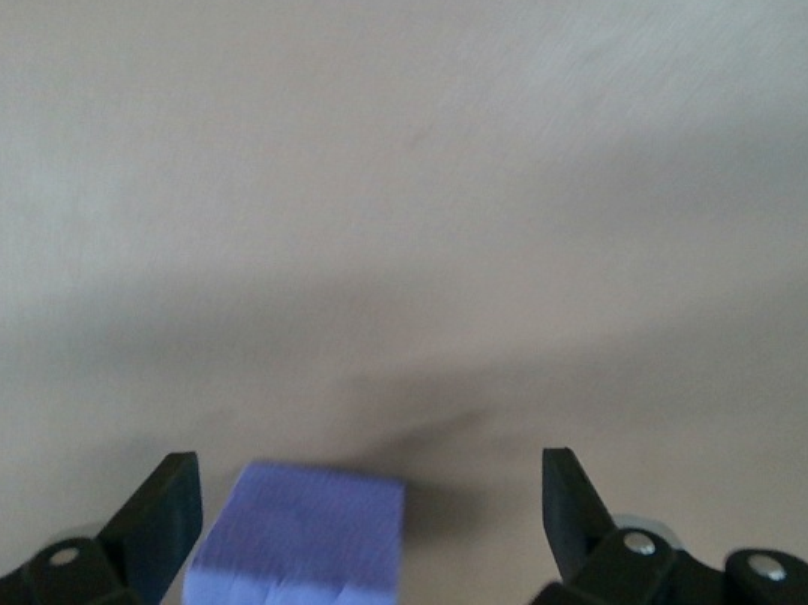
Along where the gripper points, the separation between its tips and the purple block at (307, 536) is 0.7 cm.
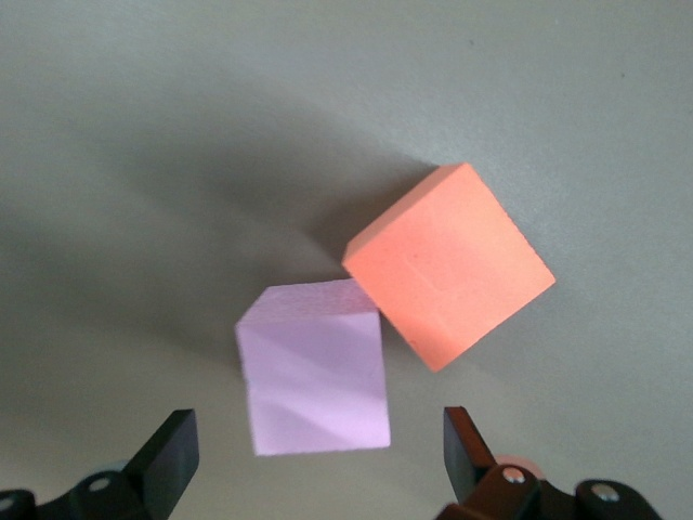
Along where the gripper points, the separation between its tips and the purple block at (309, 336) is 0.8 cm.
